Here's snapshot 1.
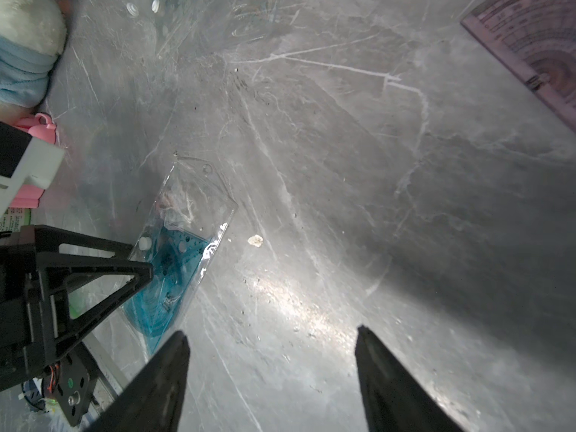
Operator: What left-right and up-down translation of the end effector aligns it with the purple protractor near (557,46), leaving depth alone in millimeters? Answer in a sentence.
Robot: To line the gripper up with the purple protractor near (557,46), it should move 141 mm to the right and 96 mm up.
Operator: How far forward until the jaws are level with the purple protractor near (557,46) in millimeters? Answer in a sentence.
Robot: The along-axis distance from the fingertips to the purple protractor near (557,46) works out to 80 mm.
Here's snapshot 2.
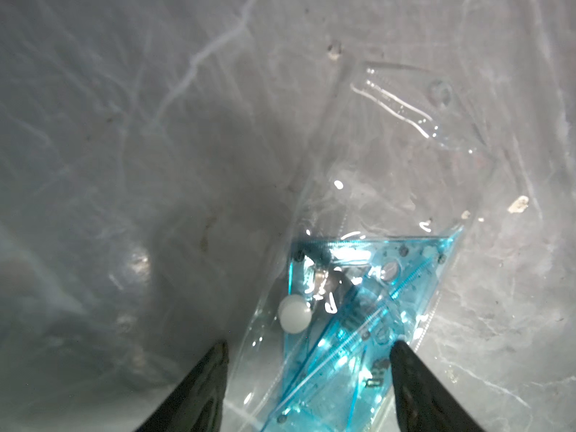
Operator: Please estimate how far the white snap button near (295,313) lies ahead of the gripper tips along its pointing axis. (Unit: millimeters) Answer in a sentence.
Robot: Along the gripper's pointing direction, the white snap button near (295,313) lies ahead of the fingertips by 7 mm.
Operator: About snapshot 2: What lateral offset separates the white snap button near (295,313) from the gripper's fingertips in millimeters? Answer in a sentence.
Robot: The lateral offset of the white snap button near (295,313) from the gripper fingertips is 8 mm to the left.
